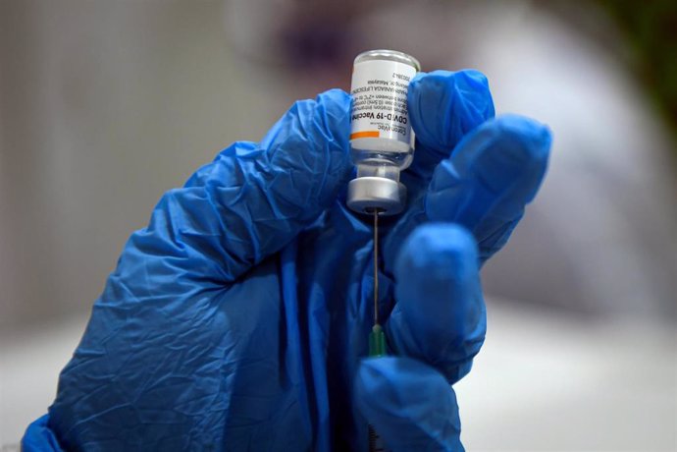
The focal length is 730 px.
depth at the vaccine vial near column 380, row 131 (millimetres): 167
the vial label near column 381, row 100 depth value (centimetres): 17
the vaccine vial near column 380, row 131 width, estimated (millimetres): 15
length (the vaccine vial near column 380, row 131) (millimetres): 37
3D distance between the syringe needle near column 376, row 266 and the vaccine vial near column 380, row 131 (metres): 0.03
